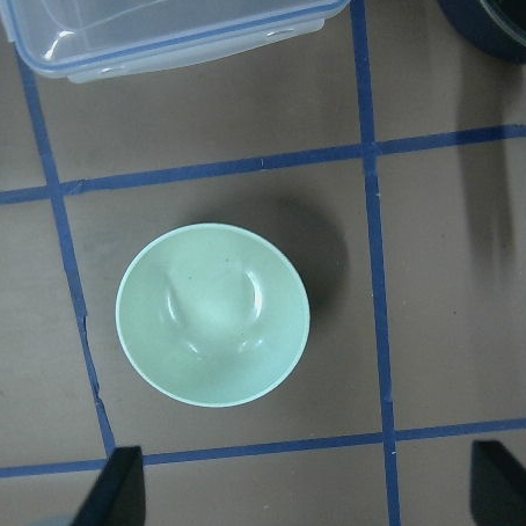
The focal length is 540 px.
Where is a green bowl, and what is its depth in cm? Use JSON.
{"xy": [213, 315], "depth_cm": 42.9}
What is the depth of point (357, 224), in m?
0.41
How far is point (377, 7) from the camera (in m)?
0.37
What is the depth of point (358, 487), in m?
0.47
